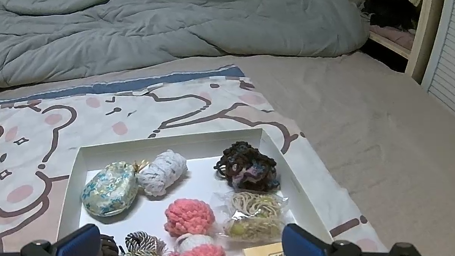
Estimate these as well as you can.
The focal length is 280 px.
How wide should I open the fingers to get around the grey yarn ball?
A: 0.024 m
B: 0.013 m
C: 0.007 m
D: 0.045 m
D
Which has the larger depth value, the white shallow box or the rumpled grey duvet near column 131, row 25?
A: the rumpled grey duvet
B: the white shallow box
A
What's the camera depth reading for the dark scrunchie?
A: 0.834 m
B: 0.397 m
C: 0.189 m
B
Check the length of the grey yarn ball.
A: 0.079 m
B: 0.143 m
A
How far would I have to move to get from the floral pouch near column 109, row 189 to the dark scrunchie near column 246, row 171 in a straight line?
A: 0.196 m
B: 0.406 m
A
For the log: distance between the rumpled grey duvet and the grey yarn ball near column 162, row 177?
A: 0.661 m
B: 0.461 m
A
